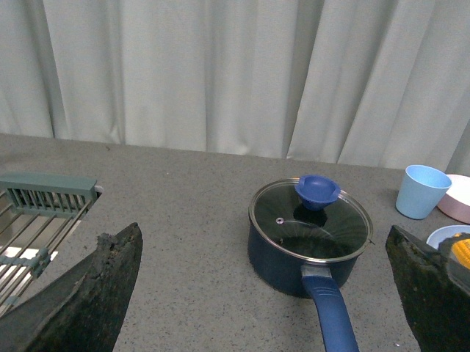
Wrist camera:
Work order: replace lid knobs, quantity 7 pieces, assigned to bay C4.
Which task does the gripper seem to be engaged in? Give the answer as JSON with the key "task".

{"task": "approaching a covered pan, perhaps to grasp it or its lid"}

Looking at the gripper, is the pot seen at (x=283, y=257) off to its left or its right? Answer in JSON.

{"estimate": "right"}

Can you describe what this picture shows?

Black gripper fingers frame a grey surface holding a dark covered pan with a blue knob and handle, a slatted rack on the left, and cups and a plate with an orange item on the right, all in front of a pale panelled wall.

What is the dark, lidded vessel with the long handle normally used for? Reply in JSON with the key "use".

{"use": "cooking food"}

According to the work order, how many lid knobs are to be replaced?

7 pieces

